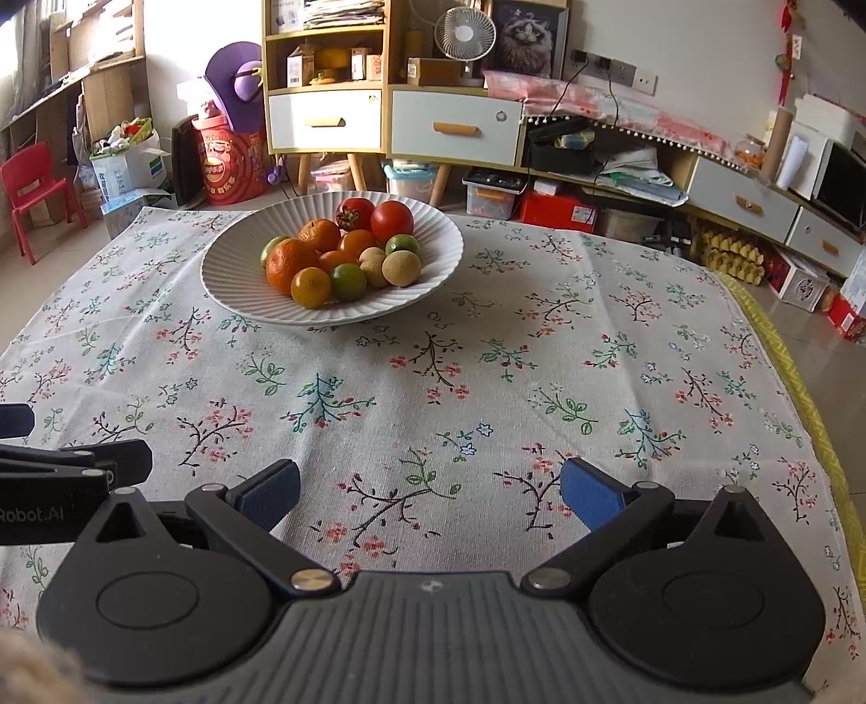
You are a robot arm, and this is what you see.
In this photo, the way the red tomato @ (x=392, y=218) must go, left or right, to reach the white ribbed plate @ (x=233, y=274) is left.
The small tan round fruit @ (x=401, y=267) is placed, relative to the white ribbed plate @ (x=233, y=274), to the right in this shot.
